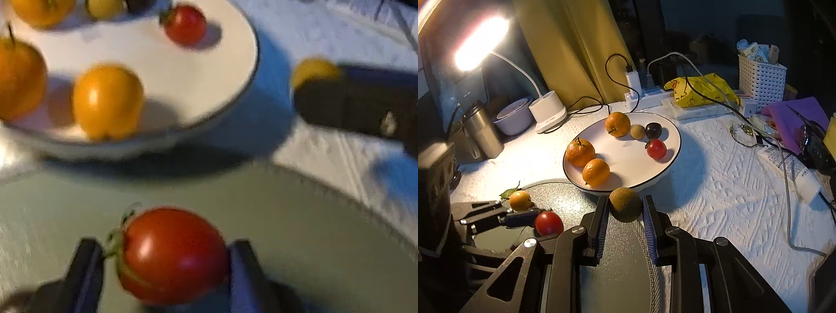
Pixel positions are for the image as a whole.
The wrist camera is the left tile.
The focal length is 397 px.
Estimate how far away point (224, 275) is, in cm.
11.6
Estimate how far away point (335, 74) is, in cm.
14.0
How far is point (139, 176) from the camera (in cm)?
17.9
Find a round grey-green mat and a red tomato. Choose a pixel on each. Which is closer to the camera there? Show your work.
Round grey-green mat: pixel (327, 228), depth ≈ 17.0 cm
Red tomato: pixel (173, 255), depth ≈ 10.7 cm
Comparison: 10.7 < 17.0
Closer: red tomato
